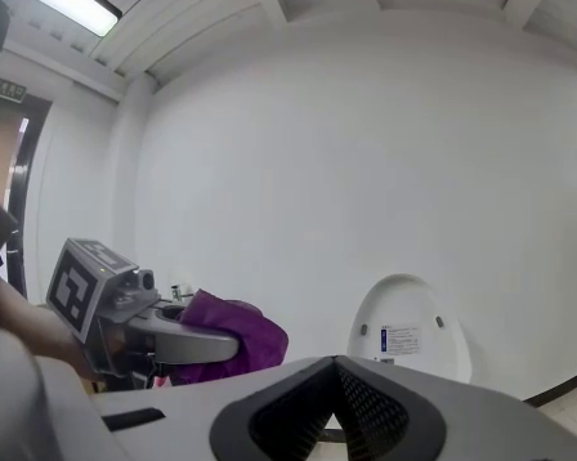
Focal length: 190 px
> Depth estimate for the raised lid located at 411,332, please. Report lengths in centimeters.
About 49.9 cm.
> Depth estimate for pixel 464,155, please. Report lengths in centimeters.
About 62.6 cm.
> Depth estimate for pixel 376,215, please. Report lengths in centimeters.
About 76.1 cm.
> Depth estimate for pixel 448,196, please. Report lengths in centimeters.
About 64.0 cm.
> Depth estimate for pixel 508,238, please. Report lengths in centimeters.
About 50.1 cm.
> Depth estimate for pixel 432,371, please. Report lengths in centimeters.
About 43.0 cm.
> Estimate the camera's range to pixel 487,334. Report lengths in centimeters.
47.2 cm from the camera.
